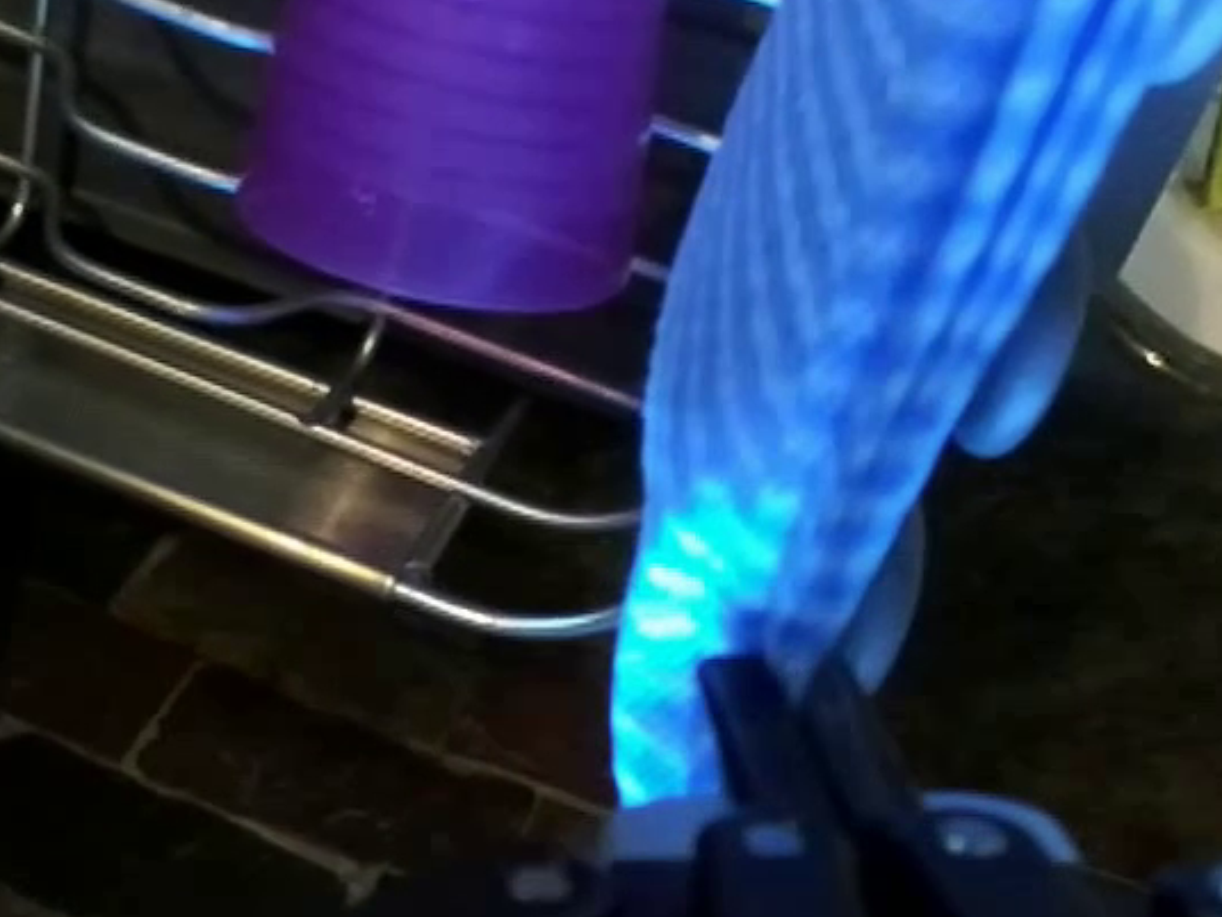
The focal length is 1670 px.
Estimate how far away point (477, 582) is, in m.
0.338
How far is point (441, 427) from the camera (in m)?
0.377
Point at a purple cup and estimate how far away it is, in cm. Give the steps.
Position in the image: (454, 122)
Opposite edges: (286, 0), (656, 53)
Span in the image = sqrt((656 - 286)^2 + (53 - 0)^2) = 374 px
Real span: about 6.4 cm
Depth = focal length * real span / span in the image = 1670 * 6.4 / 374 = 28.6 cm
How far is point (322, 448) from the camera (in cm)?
35.9
